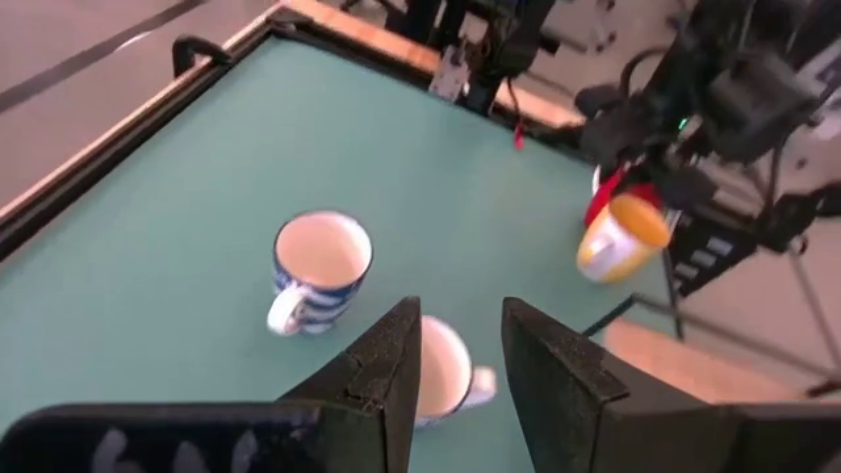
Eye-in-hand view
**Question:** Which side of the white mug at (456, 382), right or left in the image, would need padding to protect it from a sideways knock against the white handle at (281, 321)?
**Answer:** Left.

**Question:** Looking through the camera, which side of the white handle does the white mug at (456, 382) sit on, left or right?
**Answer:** Right.

